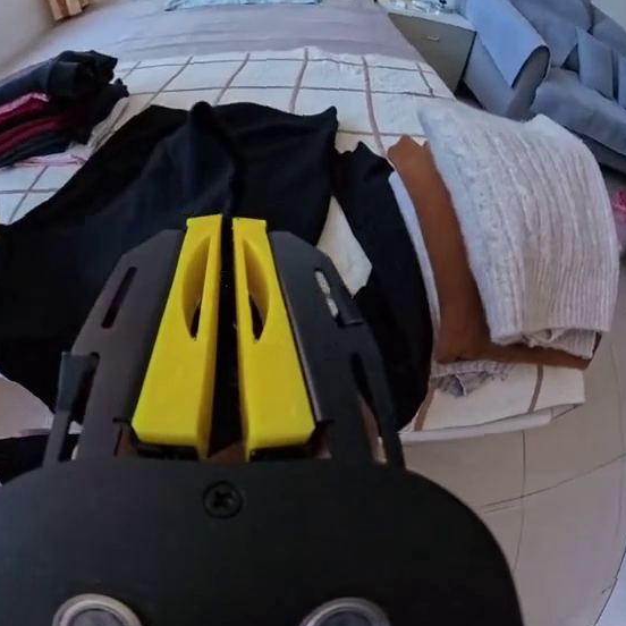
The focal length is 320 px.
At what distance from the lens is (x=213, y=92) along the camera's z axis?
0.655 m

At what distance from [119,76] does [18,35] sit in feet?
4.217

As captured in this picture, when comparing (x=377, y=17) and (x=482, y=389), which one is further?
(x=377, y=17)

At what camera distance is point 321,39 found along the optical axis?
872mm

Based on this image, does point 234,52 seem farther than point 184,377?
Yes

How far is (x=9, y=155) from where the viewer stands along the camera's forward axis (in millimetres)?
439

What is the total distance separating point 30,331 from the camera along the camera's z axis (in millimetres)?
358

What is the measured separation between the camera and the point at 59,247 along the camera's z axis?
403 mm

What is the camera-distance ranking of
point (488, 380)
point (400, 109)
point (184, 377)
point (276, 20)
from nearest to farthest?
1. point (184, 377)
2. point (488, 380)
3. point (400, 109)
4. point (276, 20)

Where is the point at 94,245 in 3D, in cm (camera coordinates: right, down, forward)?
(-34.7, -10.1, 41.7)

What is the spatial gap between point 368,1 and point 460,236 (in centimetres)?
180.6

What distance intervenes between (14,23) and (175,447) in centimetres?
232.3

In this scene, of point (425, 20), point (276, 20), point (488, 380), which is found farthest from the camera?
point (425, 20)

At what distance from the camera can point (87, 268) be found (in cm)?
40.2

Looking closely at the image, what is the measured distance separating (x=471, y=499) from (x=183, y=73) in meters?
1.592

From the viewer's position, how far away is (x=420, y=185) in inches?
15.93

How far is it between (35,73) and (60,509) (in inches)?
27.90

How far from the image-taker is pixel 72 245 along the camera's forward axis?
1.345ft

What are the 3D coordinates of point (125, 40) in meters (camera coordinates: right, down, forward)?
(-0.738, -1.154, 0.847)

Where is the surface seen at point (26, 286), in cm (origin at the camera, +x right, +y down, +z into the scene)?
(-45.6, -2.6, 37.1)

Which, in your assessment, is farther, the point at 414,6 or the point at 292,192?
the point at 414,6

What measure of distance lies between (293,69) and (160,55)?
508 mm

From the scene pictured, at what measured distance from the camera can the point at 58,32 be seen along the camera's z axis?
0.949 metres
